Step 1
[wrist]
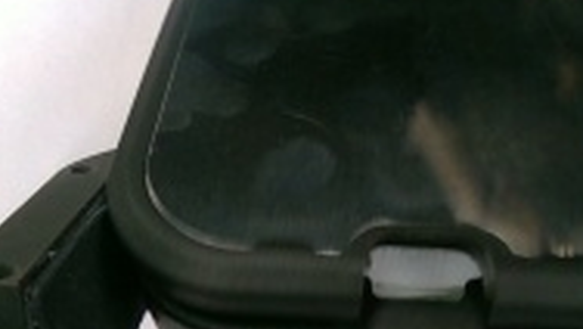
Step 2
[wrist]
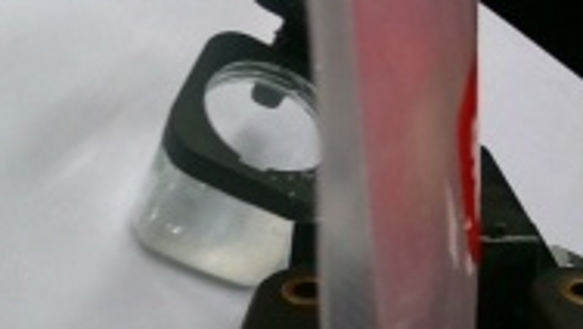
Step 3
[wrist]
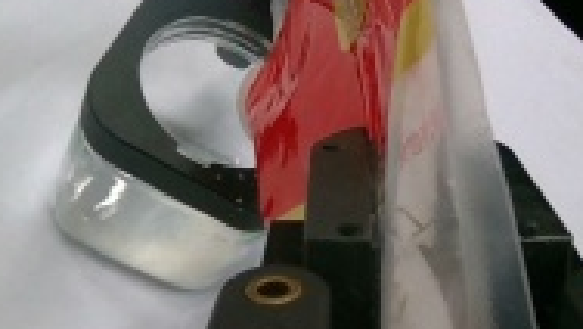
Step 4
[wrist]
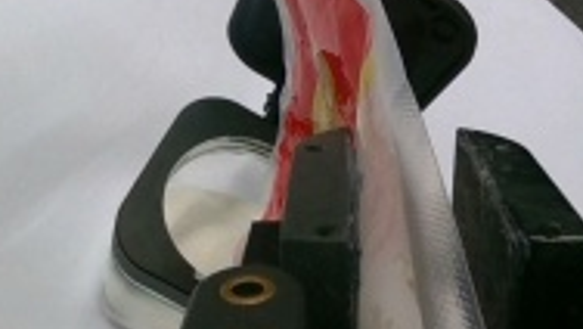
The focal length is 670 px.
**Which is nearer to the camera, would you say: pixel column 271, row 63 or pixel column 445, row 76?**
pixel column 445, row 76

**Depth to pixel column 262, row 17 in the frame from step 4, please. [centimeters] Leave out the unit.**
22.3

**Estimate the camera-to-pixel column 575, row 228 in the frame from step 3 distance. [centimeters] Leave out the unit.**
37.4

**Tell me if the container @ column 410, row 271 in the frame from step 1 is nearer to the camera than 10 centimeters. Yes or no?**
yes

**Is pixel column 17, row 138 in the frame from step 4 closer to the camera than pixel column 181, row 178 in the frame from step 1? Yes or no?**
no

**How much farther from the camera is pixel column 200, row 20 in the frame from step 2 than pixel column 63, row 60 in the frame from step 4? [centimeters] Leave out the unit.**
7.9

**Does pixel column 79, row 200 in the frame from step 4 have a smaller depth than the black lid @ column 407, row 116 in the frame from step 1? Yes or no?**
no

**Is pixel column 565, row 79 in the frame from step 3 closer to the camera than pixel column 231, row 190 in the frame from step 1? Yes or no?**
no

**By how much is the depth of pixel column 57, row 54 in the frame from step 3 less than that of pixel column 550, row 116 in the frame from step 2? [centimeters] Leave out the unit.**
19.0

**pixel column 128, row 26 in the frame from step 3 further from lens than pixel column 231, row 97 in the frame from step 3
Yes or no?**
no

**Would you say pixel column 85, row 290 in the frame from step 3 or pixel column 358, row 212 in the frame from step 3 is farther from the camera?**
pixel column 85, row 290 in the frame from step 3

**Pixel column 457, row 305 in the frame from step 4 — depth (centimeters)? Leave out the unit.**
8.1

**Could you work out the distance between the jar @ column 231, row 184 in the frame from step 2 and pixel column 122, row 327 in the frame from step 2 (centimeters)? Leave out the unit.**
8.4

